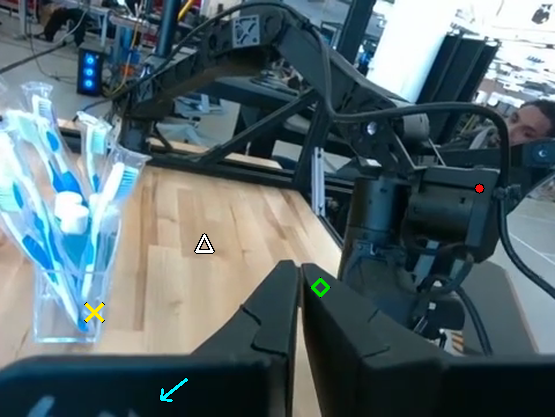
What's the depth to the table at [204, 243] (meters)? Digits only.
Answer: 0.534
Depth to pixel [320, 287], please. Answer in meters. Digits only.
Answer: 0.088
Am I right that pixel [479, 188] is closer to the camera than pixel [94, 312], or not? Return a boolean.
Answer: True
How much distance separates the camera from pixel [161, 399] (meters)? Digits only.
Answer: 0.035
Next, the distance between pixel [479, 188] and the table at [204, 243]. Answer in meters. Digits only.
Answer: 0.364
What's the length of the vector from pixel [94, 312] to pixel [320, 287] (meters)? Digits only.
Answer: 0.311
